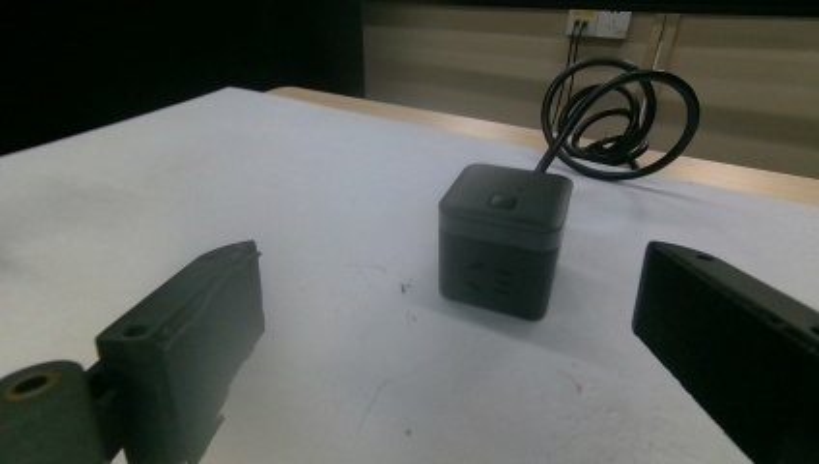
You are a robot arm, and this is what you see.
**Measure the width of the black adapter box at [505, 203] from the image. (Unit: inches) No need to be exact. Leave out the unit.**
2

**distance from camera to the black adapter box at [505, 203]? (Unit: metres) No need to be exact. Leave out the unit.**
0.20

